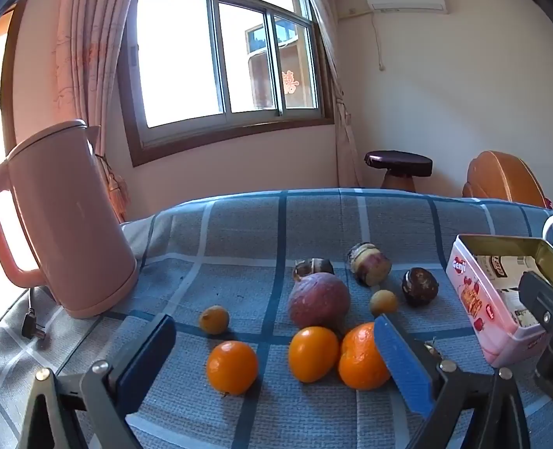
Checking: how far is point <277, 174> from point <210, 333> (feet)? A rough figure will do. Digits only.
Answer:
5
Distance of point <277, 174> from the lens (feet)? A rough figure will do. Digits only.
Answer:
5
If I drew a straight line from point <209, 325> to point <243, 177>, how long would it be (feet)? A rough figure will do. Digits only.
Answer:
4
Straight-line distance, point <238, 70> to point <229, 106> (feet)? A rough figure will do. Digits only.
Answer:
1
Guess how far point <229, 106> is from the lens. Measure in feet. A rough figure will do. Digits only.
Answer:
4
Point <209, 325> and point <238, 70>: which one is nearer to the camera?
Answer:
point <209, 325>
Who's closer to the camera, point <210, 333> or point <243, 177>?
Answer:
point <210, 333>
